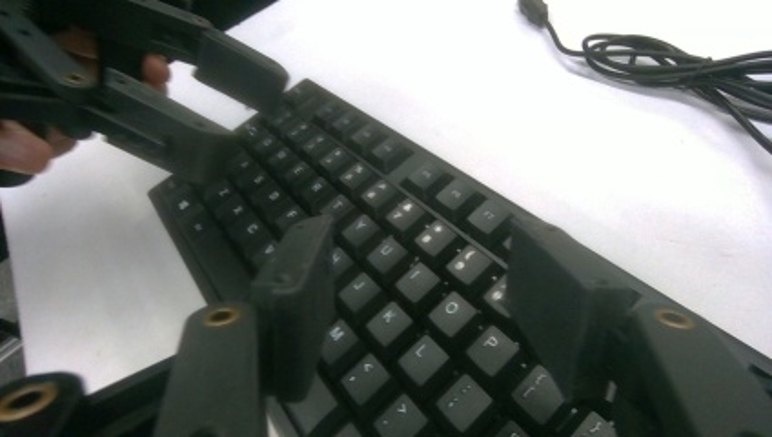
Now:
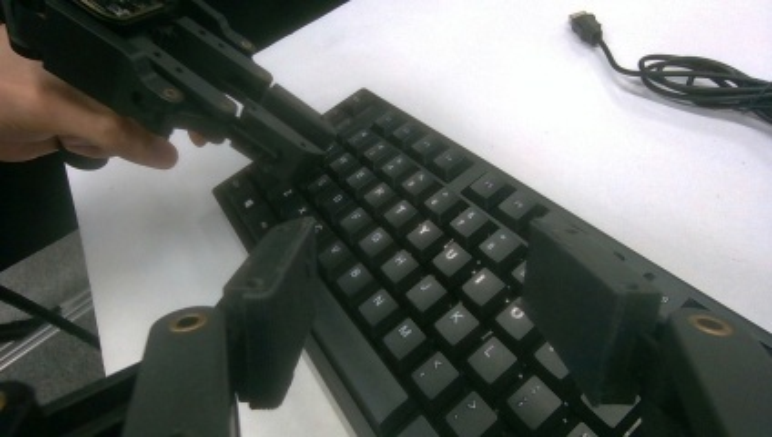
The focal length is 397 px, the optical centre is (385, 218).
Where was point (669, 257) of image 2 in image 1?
[609, 241]
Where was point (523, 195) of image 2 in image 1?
[461, 184]
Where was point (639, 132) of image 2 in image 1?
[583, 113]
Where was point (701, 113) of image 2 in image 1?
[643, 93]
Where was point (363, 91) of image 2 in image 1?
[306, 82]
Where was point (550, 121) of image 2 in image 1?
[496, 105]
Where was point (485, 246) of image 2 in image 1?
[420, 239]
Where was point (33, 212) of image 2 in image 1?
out of view
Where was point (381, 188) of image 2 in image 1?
[319, 183]
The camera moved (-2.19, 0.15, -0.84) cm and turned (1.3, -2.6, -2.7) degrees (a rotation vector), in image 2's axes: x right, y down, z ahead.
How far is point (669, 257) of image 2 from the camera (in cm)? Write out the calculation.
Same point in image 1: (609, 241)
Lens distortion: small
Without the rotation = (609, 241) rotated by (-1.3, 2.6, 2.7) degrees = (632, 262)
Parallax in x = 632 - 669 = -37 px
Pixels from centre = 632 - 385 = 247 px
Depth = (focal length * move right - pixels from centre * move ahead) / parallax = (397 * (-2.19) - 247 * (-0.84)) / (-37) = (-869.43 - (-207.48)) / (-37) = -661.95 / (-37) = 17.9 cm
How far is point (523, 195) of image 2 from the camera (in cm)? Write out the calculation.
Same point in image 1: (461, 184)
Lens distortion: small
Without the rotation = (461, 184) rotated by (-1.3, 2.6, 2.7) degrees = (481, 197)
Parallax in x = 481 - 523 = -42 px
Pixels from centre = 481 - 385 = 96 px
Depth = (focal length * move right - pixels from centre * move ahead) / parallax = (397 * (-2.19) - 96 * (-0.84)) / (-42) = (-869.43 - (-80.64)) / (-42) = -788.79 / (-42) = 18.8 cm
